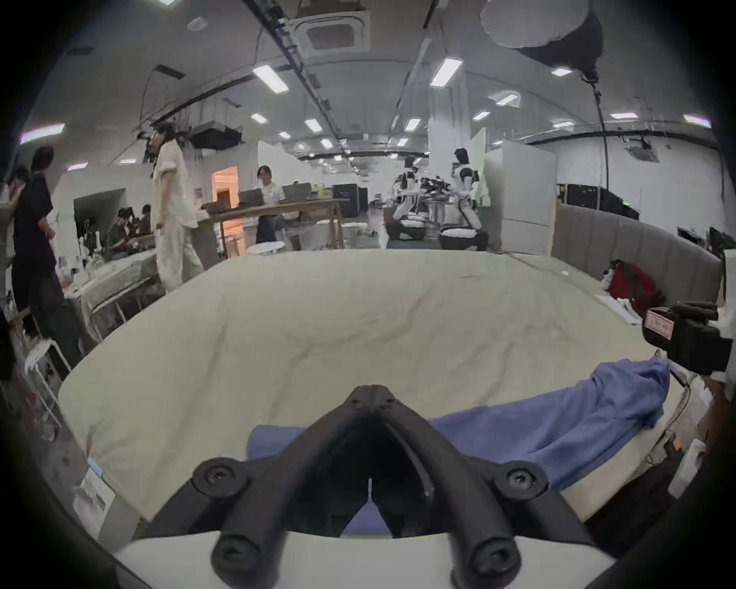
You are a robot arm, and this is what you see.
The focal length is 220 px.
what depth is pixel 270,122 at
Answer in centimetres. approx. 529.1 centimetres
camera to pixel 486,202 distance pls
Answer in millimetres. approx. 3055 millimetres
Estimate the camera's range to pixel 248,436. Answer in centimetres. approx. 20.8 centimetres
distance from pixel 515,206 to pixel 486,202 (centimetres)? approx. 57.3 centimetres
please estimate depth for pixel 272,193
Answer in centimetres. approx. 233.0 centimetres
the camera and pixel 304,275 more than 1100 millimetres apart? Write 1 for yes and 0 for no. 0
